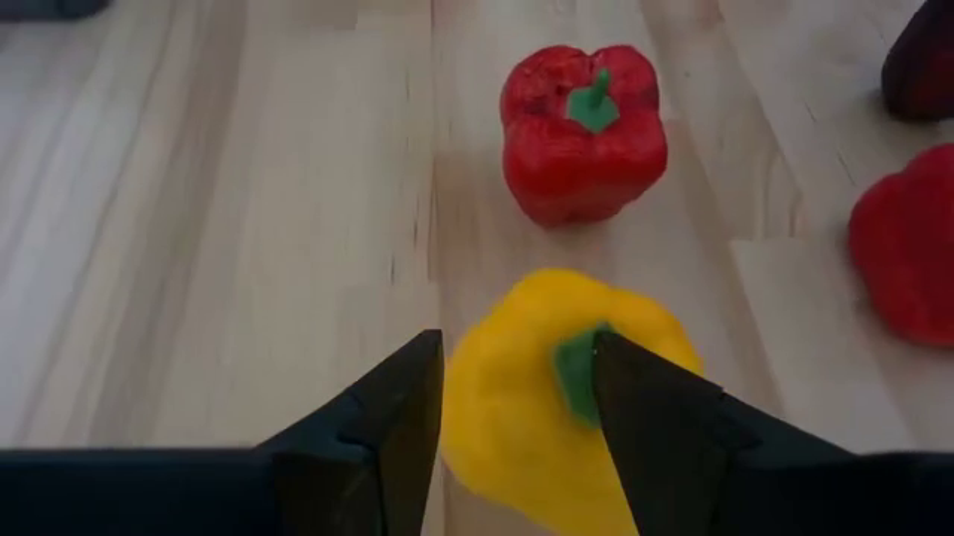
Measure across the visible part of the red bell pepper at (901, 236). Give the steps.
Real size ≈ 6.9 cm
Edge pixels: (901, 171), (901, 335)
Size in pixels = 335 - 171 = 164 px
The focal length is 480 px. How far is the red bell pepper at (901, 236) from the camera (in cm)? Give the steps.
Depth = focal length · real size / size in pixels = 480 · 6.9 / 164 = 20.2 cm
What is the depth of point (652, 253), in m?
0.23
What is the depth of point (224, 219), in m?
0.23
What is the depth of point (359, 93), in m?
0.27
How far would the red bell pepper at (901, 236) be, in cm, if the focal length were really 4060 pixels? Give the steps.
Depth = focal length · real size / size in pixels = 4060 · 6.9 / 164 = 170.8 cm
